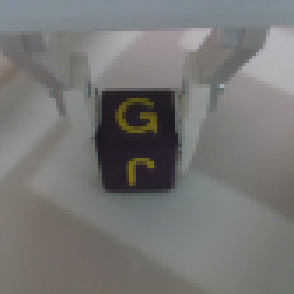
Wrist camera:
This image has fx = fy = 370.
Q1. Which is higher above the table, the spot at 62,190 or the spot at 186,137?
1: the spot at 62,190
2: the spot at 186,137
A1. 2

